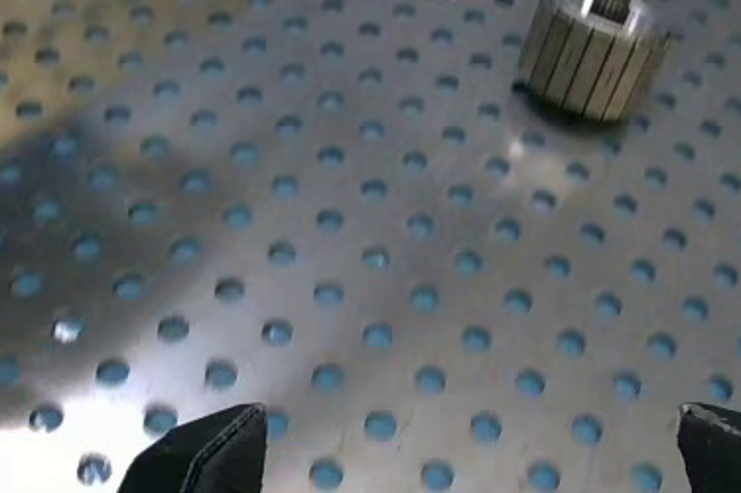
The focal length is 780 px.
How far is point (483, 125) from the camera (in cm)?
20.8
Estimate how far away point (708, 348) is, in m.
0.177
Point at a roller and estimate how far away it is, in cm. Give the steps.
Position in the image: (598, 52)
Edges: (532, 23), (652, 78)
Apparent size = sqrt((652 - 532)^2 + (78 - 23)^2) = 132 px
True size: about 3.5 cm
Depth = focal length * true size / apparent size = 780 * 3.5 / 132 = 20.7 cm
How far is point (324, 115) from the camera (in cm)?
20.2
